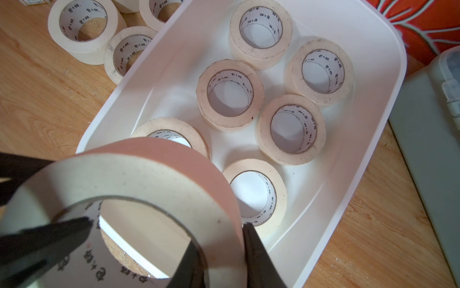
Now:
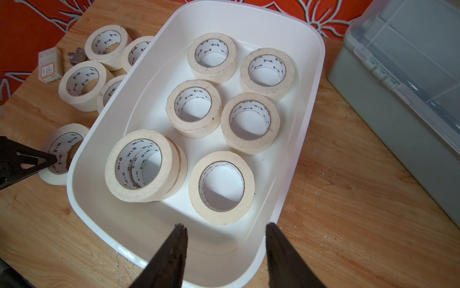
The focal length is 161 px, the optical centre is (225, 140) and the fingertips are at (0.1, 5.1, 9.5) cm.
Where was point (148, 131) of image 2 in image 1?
[179, 123]
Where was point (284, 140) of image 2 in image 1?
[325, 160]
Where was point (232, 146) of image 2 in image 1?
[267, 154]
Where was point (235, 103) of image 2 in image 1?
[280, 105]
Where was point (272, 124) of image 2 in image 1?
[317, 141]
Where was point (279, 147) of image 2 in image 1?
[318, 167]
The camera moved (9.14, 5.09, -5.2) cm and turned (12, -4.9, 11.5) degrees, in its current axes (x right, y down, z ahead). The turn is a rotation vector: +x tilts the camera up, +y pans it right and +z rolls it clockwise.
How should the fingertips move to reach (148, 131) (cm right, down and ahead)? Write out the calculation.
In image 1: (179, 123)
Lens distortion: small
Corrected for the turn = (179, 123) rotated by (-12, 4.9, -11.5) degrees = (194, 165)
Parallax in x = 194 - 148 = 46 px
Pixels from centre = 194 - 225 = -31 px
Depth = (focal length · move right - pixels from centre · move ahead) / parallax = (161 · 9.14 - (-31) · (-5.2)) / 46 = (1471.54 - 161.2) / 46 = 1310.34 / 46 = 28.5 cm
Right of the camera ≈ -13.5 cm
Down from the camera ≈ -1.4 cm
Offset = (right, down, depth) - fingertips = (-13.5, -1.4, 28.5) - (0.1, 5.1, 9.5) = (-13.6, -6.5, 19.0) cm
Between the fingers? no
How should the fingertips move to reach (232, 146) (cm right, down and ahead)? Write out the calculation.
In image 1: (267, 154)
Lens distortion: small
Corrected for the turn = (267, 154) rotated by (-12, 4.9, -11.5) degrees = (289, 179)
Parallax in x = 289 - 232 = 57 px
Pixels from centre = 289 - 225 = 64 px
Depth = (focal length · move right - pixels from centre · move ahead) / parallax = (161 · 9.14 - 64 · (-5.2)) / 57 = (1471.54 - (-332.8)) / 57 = 1804.34 / 57 = 31.7 cm
Right of the camera = (x - centre x) · depth / focal length = (232 - 225) · 31.7 / 161 = 1.4 cm
Down from the camera = (y - centre y) · depth / focal length = (146 - 140) · 31.7 / 161 = 1.2 cm
Offset = (right, down, depth) - fingertips = (1.4, 1.2, 31.7) - (0.1, 5.1, 9.5) = (1.3, -3.9, 22.2) cm
Between the fingers? no
